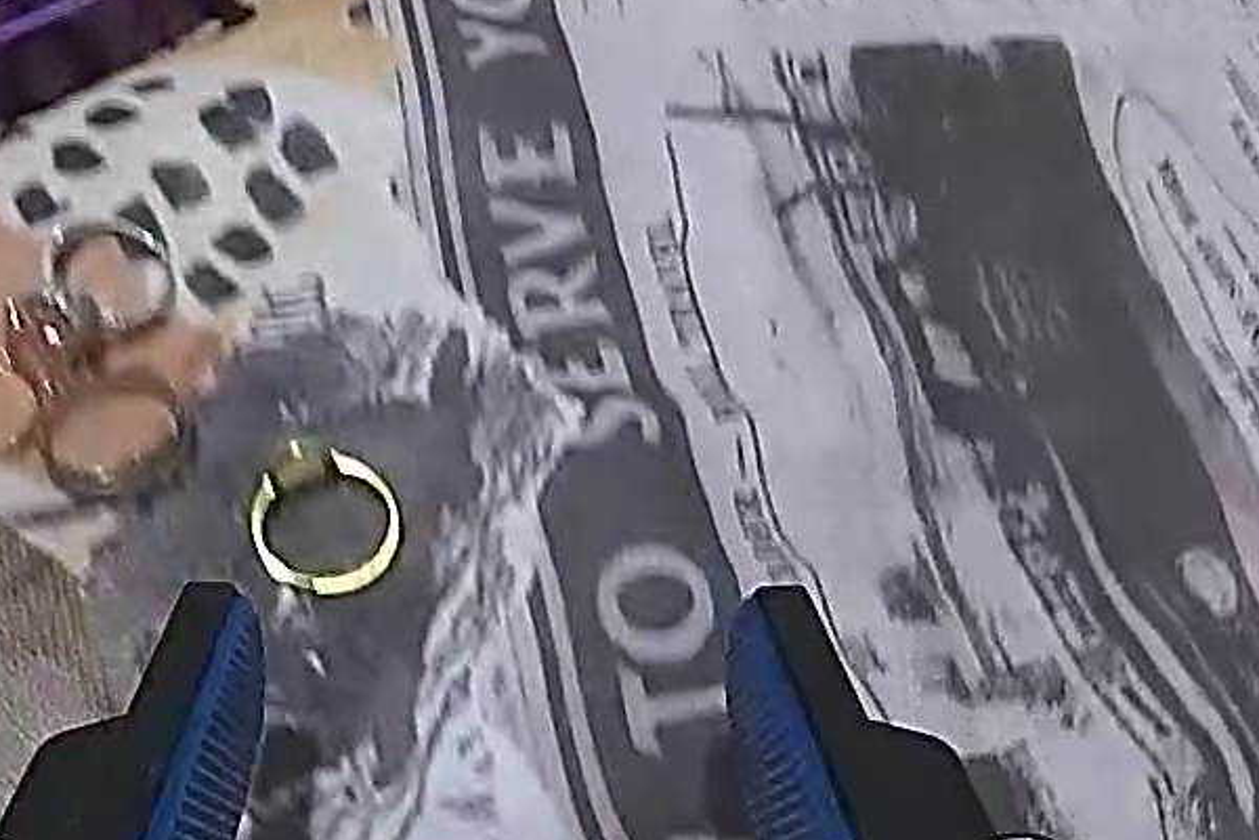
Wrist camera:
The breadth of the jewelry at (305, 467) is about 21 millimeters.
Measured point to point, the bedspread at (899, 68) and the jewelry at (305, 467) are 141 millimeters apart.
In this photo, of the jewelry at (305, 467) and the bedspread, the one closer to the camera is the jewelry.
